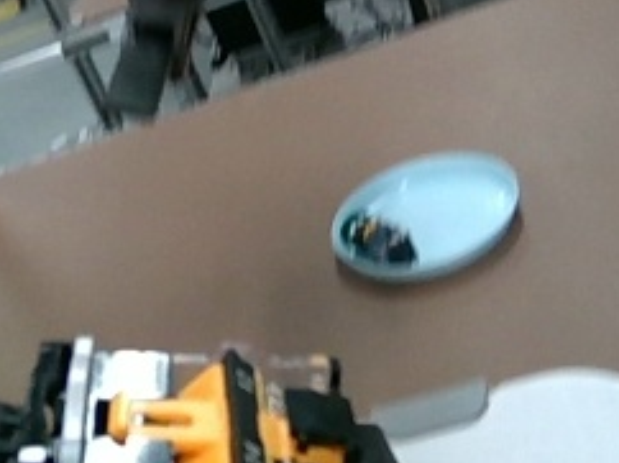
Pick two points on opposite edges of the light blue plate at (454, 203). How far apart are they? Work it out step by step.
True size ~ 18.3 cm
Opposite edges: (333, 249), (518, 187)
Size in the image = sqrt((518 - 333)**2 + (249 - 187)**2) = 195 px
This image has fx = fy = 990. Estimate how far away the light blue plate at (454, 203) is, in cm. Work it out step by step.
Distance = focal length * true size / size in the image = 990 * 18.3 / 195 = 92.9 cm
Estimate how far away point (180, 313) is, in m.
0.99
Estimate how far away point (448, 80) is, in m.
1.20
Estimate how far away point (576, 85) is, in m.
1.08
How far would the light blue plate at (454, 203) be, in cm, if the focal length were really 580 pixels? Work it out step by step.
Distance = focal length * true size / size in the image = 580 * 18.3 / 195 = 54.4 cm
